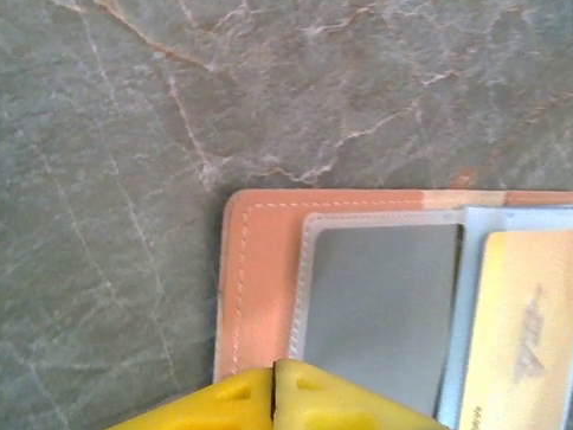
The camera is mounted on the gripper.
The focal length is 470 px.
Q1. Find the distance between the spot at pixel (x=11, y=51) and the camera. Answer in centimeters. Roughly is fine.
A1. 7

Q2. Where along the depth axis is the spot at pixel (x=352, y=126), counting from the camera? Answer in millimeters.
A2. 113

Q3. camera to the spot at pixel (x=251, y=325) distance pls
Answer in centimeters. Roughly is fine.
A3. 10

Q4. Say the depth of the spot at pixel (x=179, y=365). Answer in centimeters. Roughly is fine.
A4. 10

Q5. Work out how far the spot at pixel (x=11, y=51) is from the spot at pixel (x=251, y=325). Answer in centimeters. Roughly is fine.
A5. 7

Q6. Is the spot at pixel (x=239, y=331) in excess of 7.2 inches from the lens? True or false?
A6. false

